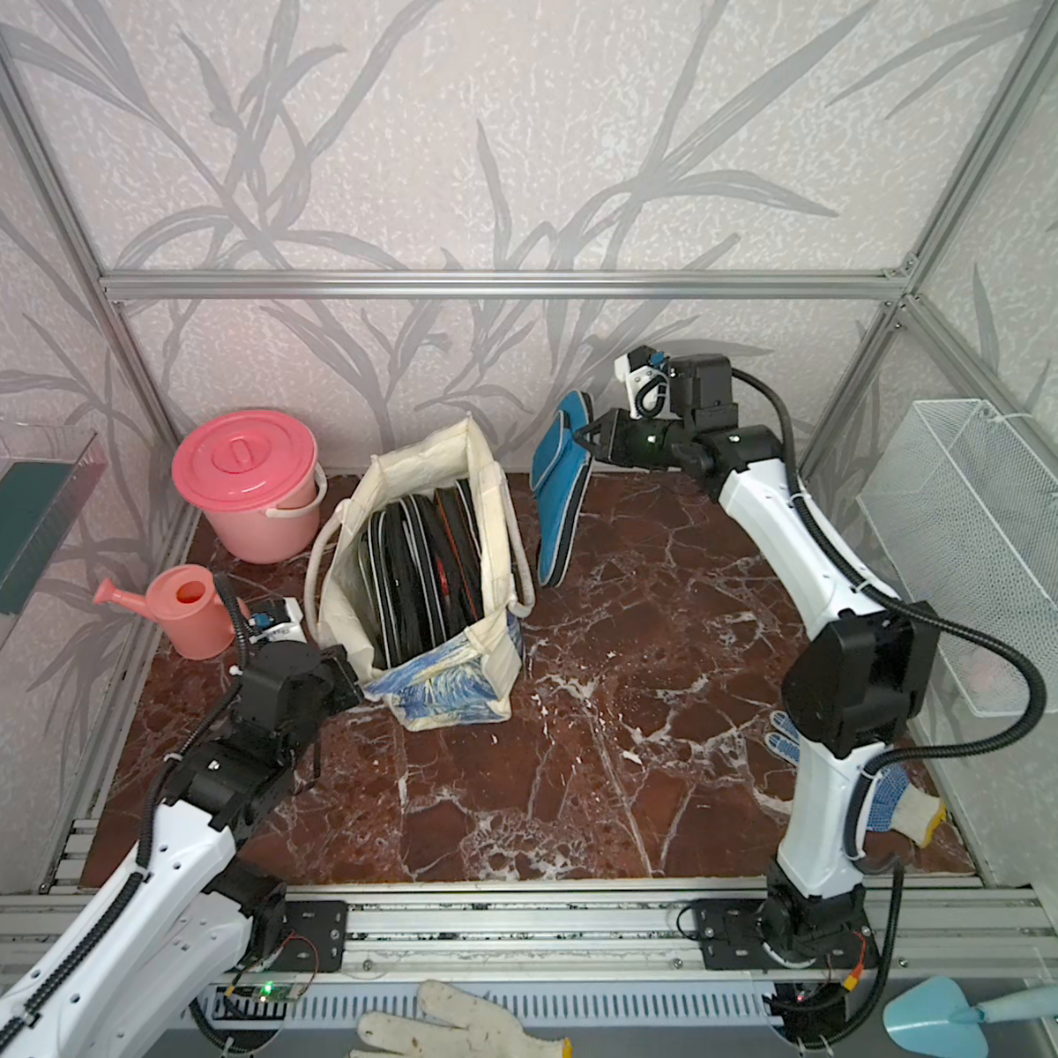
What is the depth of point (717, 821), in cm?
83.9
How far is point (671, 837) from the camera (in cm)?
82.5
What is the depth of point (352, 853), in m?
0.812
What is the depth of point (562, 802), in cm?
85.1
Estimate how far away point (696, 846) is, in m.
0.815
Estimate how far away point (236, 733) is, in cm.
59.3
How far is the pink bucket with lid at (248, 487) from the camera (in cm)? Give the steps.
Edges: (248, 412), (248, 562)
Real span ≈ 24.6 cm
Span in the image = 562 − 412 = 150 px
Focal length ≈ 650 px
Depth = focal length × real span / span in the image = 650 × 24.6 / 150 = 106.6 cm
